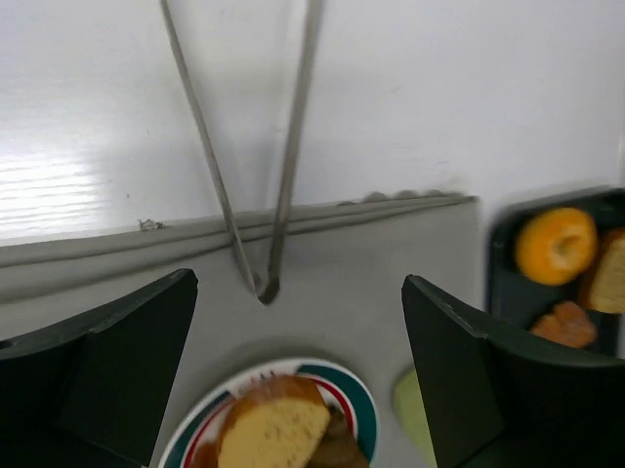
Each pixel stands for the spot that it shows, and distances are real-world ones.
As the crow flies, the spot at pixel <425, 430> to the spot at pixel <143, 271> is 272 mm.
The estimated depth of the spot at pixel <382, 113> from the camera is 324 mm.
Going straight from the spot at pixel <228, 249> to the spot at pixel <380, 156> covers 152 mm.
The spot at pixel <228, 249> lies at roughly 284 mm from the camera.
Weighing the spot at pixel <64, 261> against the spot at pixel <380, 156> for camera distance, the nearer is the spot at pixel <64, 261>.
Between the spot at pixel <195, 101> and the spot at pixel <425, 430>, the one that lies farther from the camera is the spot at pixel <425, 430>.
